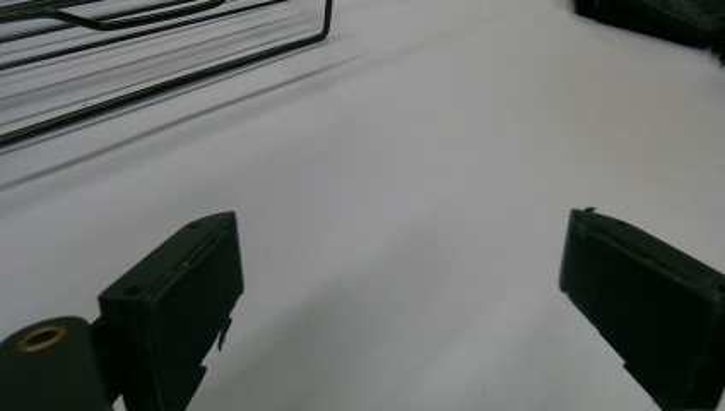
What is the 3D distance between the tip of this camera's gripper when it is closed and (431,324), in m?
0.047

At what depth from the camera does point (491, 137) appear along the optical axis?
202 mm

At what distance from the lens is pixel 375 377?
0.123 metres

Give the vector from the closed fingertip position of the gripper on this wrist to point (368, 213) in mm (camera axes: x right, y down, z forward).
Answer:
(-7, -3, 50)

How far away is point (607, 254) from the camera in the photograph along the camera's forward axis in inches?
2.93

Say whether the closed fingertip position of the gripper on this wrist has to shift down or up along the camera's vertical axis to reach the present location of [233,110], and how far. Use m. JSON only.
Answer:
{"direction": "up", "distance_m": 0.055}

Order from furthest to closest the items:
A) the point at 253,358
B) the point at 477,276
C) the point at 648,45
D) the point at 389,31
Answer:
the point at 648,45, the point at 389,31, the point at 477,276, the point at 253,358

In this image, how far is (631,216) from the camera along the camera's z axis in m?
0.180

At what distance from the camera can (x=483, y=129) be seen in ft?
0.672

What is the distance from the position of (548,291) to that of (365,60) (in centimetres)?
16.5

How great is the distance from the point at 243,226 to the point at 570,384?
13.5 cm

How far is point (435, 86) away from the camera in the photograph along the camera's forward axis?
8.76 inches

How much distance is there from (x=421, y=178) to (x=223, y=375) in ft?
0.380

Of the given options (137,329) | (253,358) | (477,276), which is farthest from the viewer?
(477,276)

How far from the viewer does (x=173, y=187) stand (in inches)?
6.20

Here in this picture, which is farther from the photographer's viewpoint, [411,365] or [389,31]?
[389,31]

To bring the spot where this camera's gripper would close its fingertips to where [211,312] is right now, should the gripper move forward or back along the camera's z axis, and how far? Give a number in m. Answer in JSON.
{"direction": "back", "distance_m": 0.033}

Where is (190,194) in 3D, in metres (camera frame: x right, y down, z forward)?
(-0.072, -0.004, 0.157)

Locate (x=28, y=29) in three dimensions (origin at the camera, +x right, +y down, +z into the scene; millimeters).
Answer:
(-188, -98, 208)

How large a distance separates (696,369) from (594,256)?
25 millimetres

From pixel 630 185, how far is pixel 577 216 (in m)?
0.144

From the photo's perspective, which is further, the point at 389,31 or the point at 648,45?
the point at 648,45

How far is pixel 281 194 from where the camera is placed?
0.532 ft

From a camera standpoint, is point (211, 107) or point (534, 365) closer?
point (534, 365)

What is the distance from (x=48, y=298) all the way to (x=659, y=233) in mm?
256

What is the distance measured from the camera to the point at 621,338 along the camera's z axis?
0.073 meters

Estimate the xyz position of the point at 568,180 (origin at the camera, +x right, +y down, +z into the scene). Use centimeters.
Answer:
(10.7, -1.2, 19.0)
